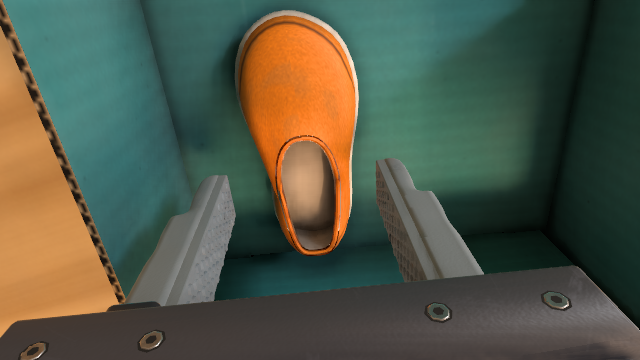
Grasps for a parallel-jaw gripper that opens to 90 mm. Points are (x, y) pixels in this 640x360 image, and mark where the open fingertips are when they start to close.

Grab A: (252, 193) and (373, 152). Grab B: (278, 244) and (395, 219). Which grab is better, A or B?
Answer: A

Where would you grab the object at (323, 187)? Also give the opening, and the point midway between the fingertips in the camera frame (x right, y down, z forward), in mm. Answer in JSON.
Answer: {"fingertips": [[239, 153], [387, 112]], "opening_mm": 72, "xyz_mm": [-4, -22, 184]}

